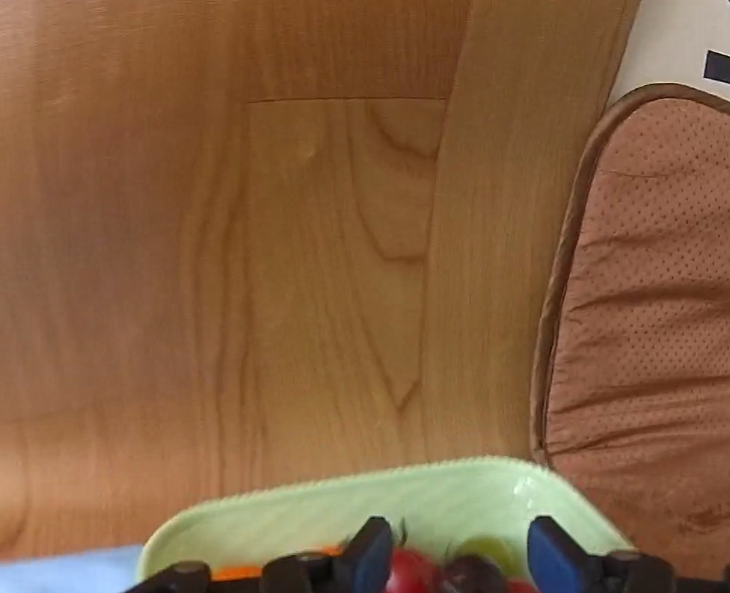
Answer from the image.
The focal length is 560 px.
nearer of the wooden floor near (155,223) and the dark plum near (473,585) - The dark plum
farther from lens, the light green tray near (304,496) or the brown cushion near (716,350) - The brown cushion
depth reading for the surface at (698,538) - 22 cm
